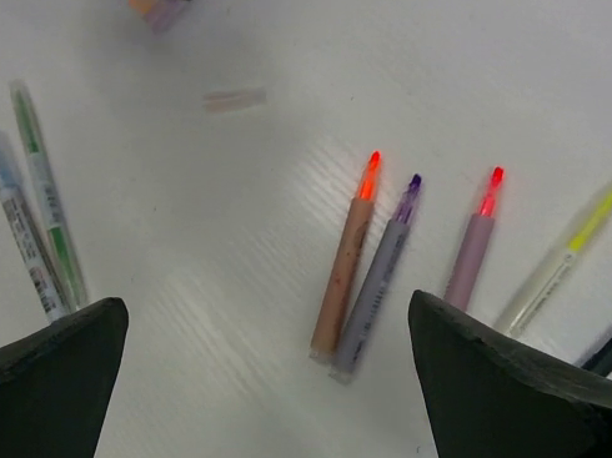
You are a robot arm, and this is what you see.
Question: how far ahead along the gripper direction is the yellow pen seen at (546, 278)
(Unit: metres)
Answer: about 0.046 m

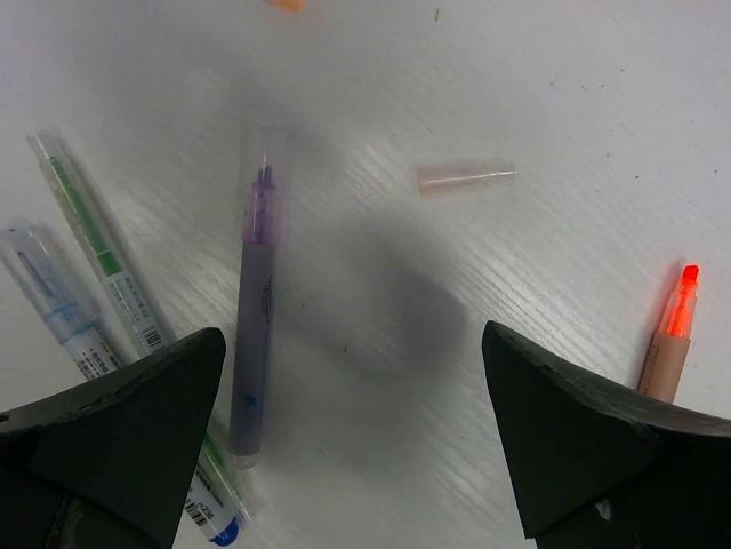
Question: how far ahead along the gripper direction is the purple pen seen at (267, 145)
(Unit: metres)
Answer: about 0.053 m

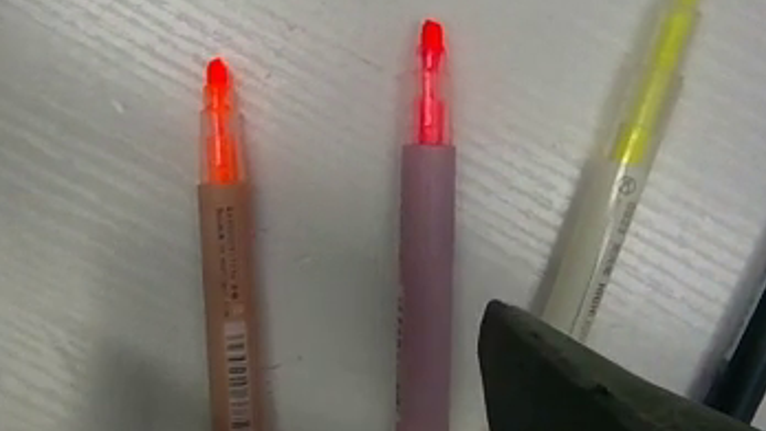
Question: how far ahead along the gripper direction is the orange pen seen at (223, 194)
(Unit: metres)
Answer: about 0.039 m

